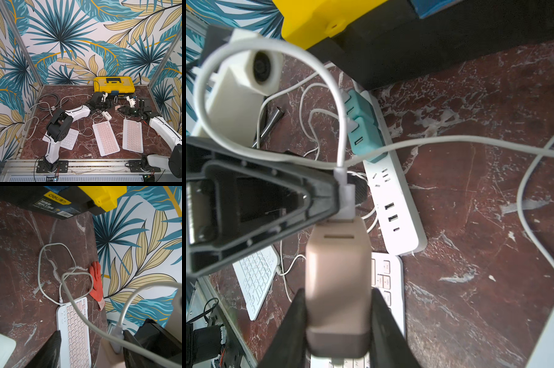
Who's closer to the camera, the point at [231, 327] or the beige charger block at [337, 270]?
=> beige charger block at [337, 270]
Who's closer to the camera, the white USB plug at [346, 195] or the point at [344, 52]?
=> white USB plug at [346, 195]
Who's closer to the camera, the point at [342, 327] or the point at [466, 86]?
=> point at [342, 327]
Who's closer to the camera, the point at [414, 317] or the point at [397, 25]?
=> point at [397, 25]
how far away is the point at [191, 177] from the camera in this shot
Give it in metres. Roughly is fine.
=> 0.09
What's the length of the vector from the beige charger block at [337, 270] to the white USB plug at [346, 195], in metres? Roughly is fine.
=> 0.03
